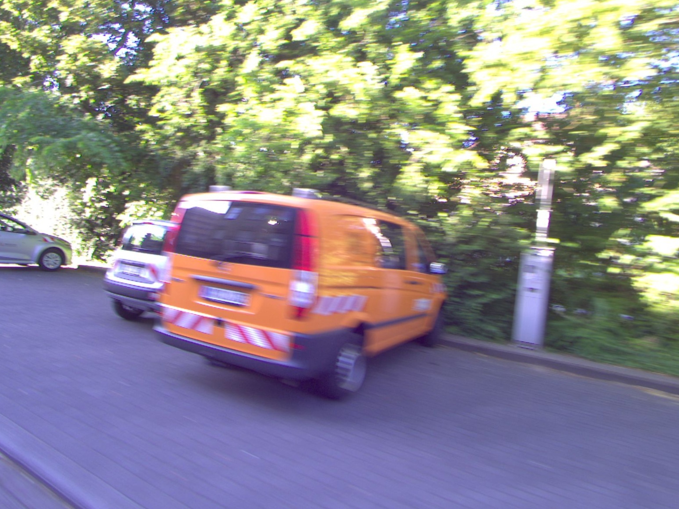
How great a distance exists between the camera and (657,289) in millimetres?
7382

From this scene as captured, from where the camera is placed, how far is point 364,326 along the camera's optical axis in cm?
460

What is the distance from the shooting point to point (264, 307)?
12.1 ft

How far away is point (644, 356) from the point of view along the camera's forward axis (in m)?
6.84

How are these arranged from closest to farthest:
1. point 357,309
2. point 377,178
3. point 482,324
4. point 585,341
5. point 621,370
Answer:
point 357,309
point 621,370
point 585,341
point 482,324
point 377,178

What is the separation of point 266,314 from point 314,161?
557cm

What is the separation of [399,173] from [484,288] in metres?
2.67

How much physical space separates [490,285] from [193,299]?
604 centimetres

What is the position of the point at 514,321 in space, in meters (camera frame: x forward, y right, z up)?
(8.88, 3.60, -1.34)

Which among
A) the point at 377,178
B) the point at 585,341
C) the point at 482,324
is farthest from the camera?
the point at 377,178

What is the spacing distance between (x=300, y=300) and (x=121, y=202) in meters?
12.4

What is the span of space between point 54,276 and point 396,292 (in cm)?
1006

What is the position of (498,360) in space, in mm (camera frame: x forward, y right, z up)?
(6706, 2478, -1593)

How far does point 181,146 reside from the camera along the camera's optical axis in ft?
34.9

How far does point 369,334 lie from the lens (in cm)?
467

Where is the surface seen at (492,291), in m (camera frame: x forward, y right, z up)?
(8.06, 2.86, -0.66)

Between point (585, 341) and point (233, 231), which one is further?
point (585, 341)

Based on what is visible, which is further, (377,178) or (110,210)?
(110,210)

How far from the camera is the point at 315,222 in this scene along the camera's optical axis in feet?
11.8

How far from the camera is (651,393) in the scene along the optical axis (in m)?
5.69

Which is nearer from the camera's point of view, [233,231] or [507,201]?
[233,231]

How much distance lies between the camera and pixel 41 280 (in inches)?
408

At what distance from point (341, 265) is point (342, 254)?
0.10m
